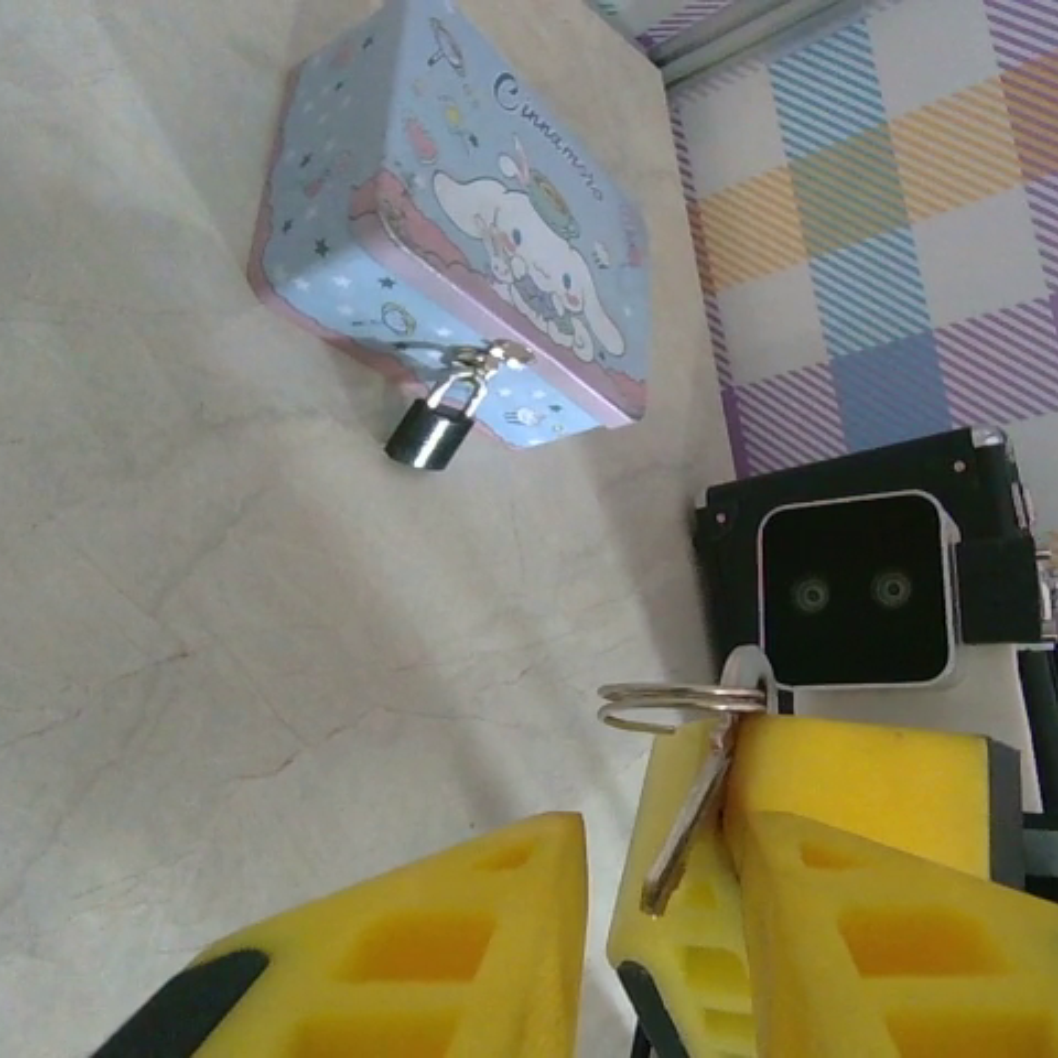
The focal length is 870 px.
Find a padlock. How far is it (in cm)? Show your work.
Position in the image: (433, 430)
Opposite edges: (408, 466), (473, 369)
Span in the image = sqrt((473 - 408)**2 + (466 - 369)**2) = 117 px
Physical span ~ 5.0 cm
Distance = focal length * physical span / span in the image = 870 * 5.0 / 117 = 37.2 cm
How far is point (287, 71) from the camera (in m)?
0.366
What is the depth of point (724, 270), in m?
0.777
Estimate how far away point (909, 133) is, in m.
0.695
